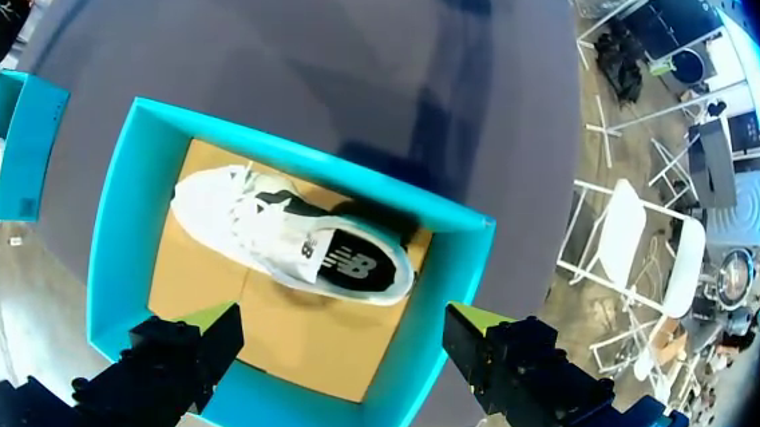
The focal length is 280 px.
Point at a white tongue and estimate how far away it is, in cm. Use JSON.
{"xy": [300, 256], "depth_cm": 24.7}
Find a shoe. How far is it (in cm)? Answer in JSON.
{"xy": [249, 216], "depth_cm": 26.9}
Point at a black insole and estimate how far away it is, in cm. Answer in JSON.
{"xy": [356, 265], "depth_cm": 30.4}
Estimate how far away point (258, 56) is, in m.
0.370
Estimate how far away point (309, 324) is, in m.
0.344
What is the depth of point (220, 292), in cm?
34.4
